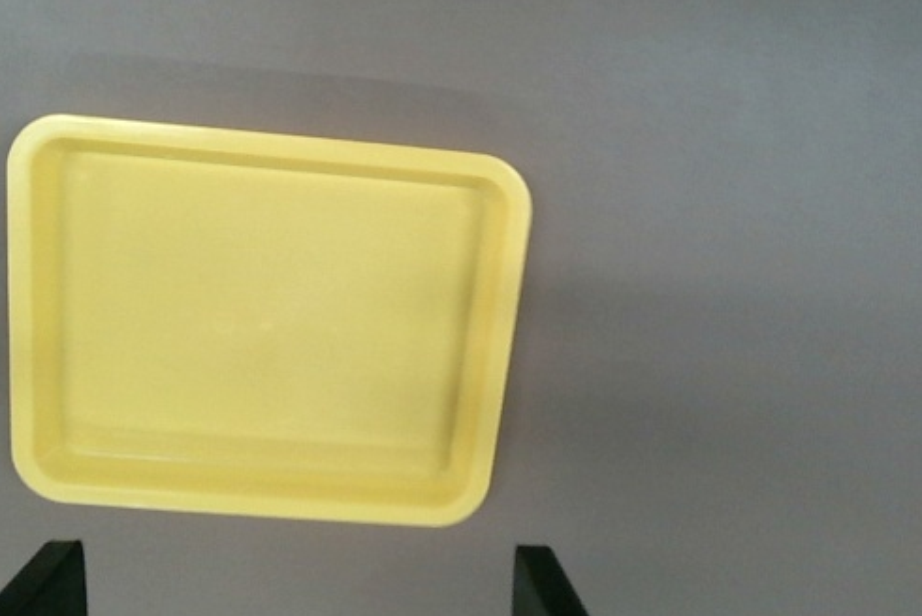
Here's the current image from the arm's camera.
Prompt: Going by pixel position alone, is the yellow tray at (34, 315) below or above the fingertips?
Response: Above

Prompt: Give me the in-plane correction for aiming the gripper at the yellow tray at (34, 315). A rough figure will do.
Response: Left by 200 mm, up by 10 mm

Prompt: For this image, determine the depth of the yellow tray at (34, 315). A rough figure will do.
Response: 482 mm

